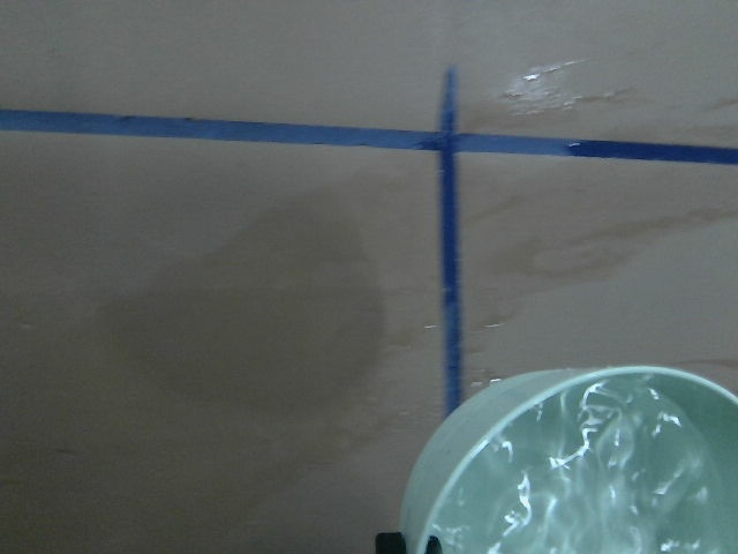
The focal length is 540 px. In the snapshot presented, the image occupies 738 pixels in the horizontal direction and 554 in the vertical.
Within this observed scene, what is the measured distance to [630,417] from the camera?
0.190 m

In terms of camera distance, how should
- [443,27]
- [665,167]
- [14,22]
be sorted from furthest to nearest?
[665,167] > [443,27] > [14,22]

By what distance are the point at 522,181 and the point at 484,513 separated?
18.1cm

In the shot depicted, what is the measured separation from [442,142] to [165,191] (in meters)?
0.144

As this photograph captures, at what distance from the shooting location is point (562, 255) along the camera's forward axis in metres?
0.304

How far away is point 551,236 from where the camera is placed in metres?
0.302

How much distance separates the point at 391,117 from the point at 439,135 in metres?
0.028

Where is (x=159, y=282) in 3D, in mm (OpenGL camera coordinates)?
(-102, -1, -262)

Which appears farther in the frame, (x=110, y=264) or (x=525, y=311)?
(x=525, y=311)

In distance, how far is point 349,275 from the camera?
28.1 cm

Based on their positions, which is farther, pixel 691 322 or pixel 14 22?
pixel 691 322

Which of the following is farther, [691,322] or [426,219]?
[691,322]

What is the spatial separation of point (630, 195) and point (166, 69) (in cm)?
26.1

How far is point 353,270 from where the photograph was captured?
0.921ft

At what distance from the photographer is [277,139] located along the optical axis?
0.271m

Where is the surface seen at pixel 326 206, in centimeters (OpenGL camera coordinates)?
(-2.2, 3.8, -27.7)

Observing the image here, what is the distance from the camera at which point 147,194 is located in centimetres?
26.0

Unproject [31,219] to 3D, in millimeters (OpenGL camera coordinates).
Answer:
(-158, 28, -250)

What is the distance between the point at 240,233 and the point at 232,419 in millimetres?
93

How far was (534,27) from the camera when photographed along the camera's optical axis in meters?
0.297

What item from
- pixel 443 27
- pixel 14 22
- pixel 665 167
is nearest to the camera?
pixel 14 22

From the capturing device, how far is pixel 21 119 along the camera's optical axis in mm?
248

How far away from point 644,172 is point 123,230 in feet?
0.940
